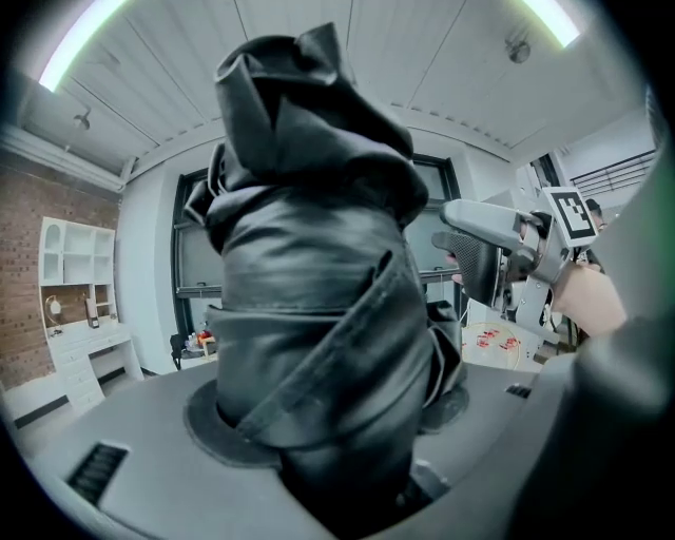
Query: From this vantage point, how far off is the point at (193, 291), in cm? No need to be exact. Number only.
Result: 143
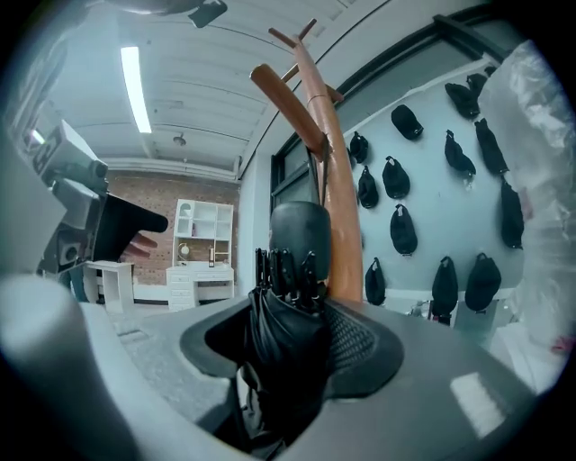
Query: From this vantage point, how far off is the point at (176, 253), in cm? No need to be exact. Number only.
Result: 200
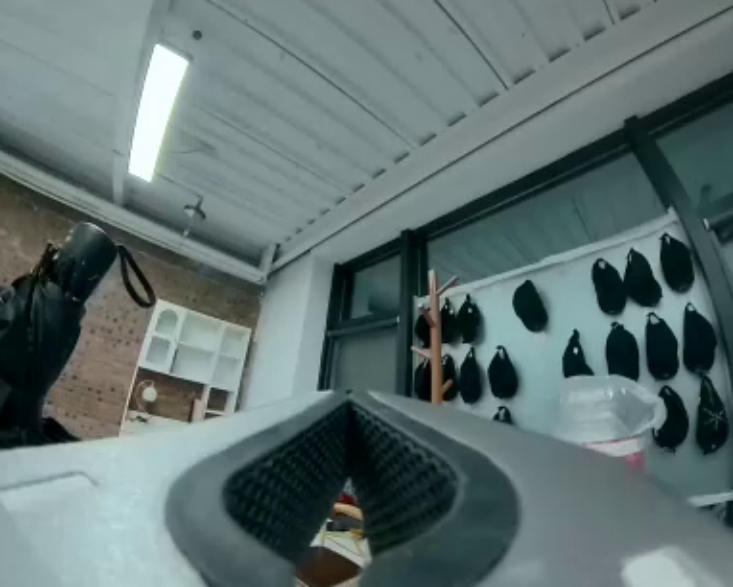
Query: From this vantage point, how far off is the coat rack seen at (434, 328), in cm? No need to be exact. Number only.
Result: 93
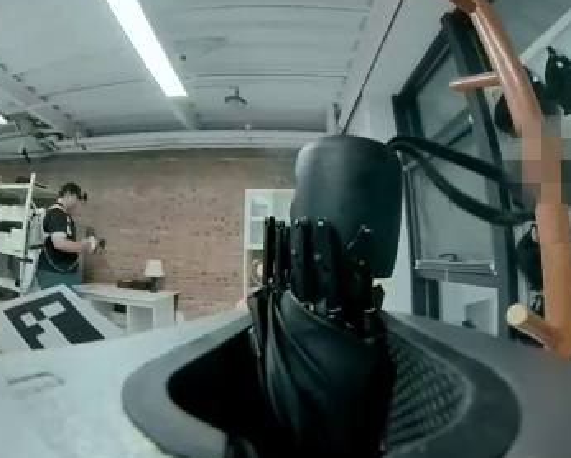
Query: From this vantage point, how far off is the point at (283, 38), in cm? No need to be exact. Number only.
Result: 167
